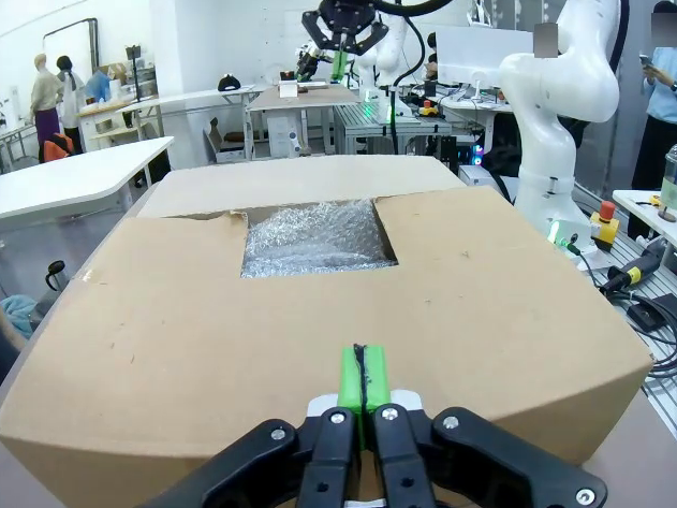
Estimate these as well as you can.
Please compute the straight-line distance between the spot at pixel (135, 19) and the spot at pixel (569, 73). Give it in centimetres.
500.2
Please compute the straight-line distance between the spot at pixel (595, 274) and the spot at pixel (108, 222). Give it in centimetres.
329.1
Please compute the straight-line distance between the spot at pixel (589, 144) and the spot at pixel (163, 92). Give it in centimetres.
413.2
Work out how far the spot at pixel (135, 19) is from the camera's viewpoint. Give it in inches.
145.4
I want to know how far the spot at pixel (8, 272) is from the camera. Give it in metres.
2.166
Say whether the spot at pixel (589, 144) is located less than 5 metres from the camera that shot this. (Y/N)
Y.
